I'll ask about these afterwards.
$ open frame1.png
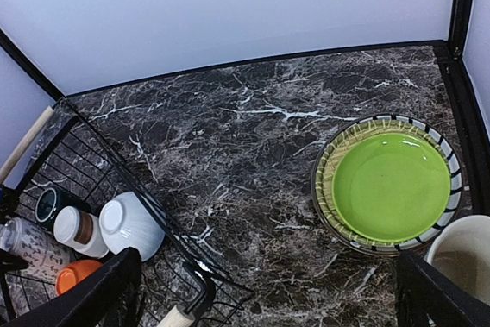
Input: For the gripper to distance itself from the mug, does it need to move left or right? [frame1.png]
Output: left
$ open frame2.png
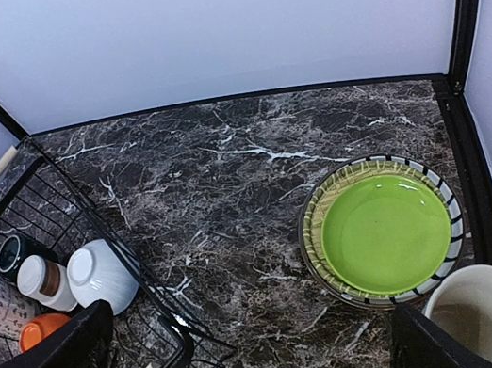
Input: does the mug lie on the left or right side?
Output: right
